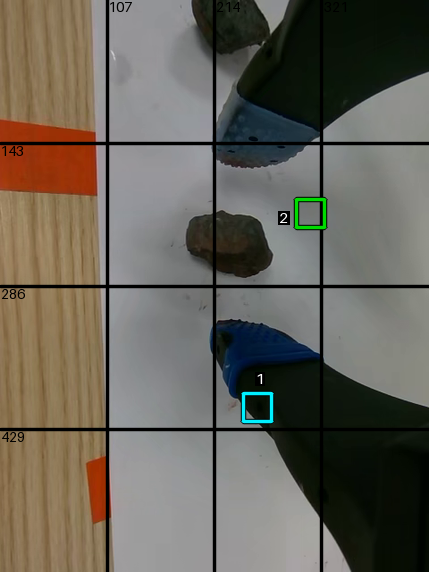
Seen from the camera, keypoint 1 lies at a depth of 92 mm.
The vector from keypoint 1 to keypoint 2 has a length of 88 mm.
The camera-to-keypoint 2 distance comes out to 147 mm.
